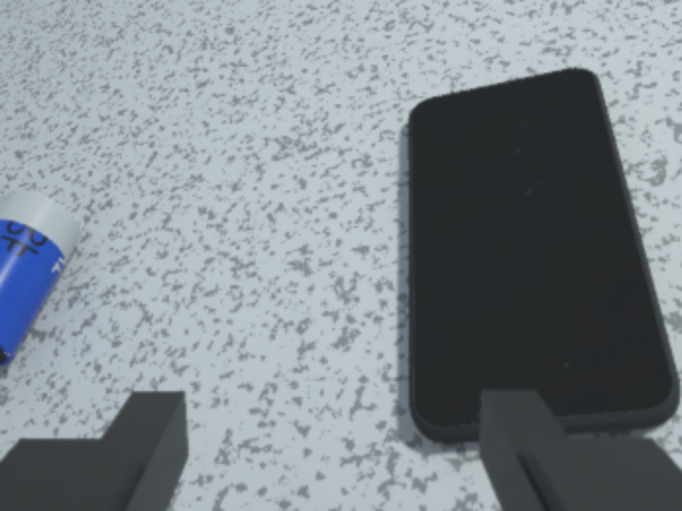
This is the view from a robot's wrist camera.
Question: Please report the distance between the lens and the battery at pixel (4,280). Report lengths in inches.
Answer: Roughly 10.4 in from the viewpoint.

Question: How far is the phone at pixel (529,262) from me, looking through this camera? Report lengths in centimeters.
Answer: 22.3 cm, roughly.

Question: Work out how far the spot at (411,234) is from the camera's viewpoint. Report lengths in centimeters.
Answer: 24.4 cm.

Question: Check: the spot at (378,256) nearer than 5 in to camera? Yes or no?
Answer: No.

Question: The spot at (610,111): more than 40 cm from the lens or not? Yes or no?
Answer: No.

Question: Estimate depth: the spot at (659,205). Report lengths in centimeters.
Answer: I'd estimate 23.2 cm.

